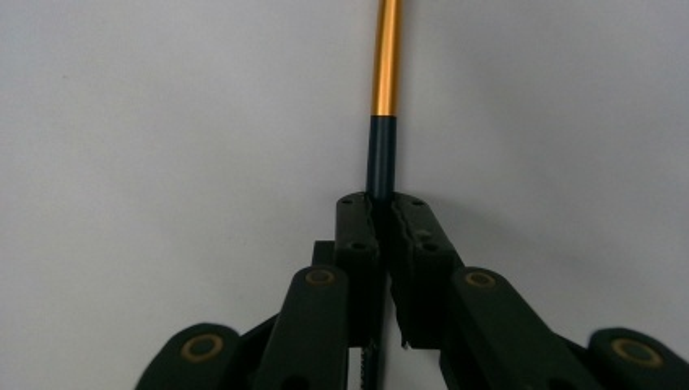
The point at (442,72) has a depth from the camera of 10.3 centimeters.
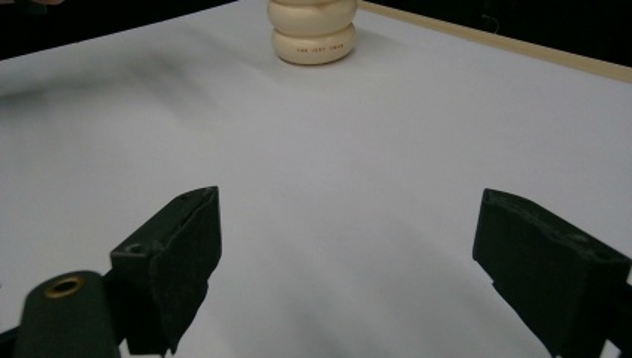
The point at (33,218) has a depth from the camera of 23.0 centimeters.
